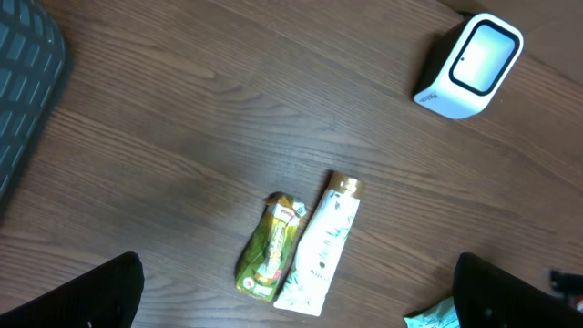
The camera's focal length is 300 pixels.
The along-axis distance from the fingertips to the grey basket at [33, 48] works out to twenty-four centimetres.
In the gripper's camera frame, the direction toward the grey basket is up.
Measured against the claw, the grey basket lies left.
